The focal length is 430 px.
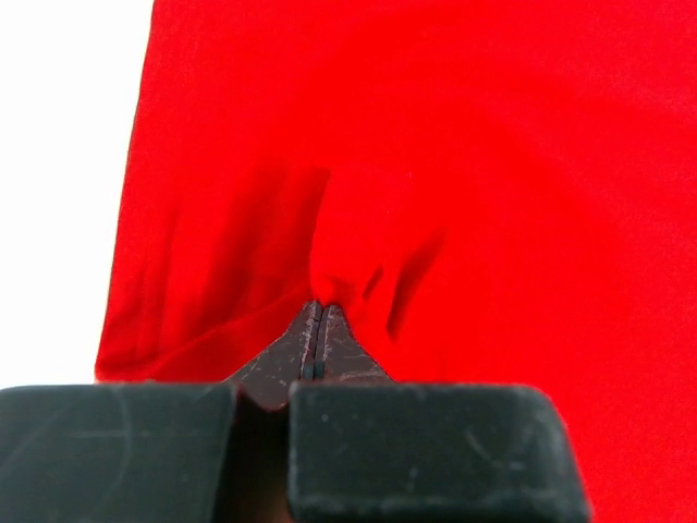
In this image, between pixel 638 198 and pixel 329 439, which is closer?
pixel 329 439

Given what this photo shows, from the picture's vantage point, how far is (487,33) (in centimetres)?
16.9

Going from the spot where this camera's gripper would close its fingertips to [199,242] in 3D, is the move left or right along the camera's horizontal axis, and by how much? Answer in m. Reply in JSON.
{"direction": "left", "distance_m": 0.050}

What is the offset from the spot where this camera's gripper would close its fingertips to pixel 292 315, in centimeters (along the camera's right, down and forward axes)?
(-1.4, 0.3, 2.4)

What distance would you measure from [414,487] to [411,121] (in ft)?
0.53

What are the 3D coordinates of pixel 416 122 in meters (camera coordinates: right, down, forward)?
(0.031, -0.058, 0.172)

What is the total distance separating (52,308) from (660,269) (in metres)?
0.26

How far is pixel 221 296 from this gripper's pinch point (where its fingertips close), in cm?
4.8

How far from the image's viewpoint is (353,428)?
0.105 ft

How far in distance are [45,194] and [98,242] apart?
0.03 m

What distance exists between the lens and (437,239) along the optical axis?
0.567 feet

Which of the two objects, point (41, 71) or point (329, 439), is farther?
point (41, 71)

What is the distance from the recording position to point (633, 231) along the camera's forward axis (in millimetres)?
178

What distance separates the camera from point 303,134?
17.0 cm

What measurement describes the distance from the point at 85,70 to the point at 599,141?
0.687 feet

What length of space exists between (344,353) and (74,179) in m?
0.14

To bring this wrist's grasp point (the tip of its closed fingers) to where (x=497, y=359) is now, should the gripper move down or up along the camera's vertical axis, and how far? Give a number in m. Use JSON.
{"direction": "down", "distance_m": 0.023}

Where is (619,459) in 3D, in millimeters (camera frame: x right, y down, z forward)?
(124, 86, 188)

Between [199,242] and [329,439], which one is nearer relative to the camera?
[329,439]

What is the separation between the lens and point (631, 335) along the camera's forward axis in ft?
0.60

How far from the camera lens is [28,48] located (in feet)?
0.54

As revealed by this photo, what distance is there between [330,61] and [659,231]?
0.507ft

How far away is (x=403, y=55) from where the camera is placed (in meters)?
0.17

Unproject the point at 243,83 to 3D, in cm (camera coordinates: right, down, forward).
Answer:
(-3.8, -7.1, 16.7)

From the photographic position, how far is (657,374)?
185 mm
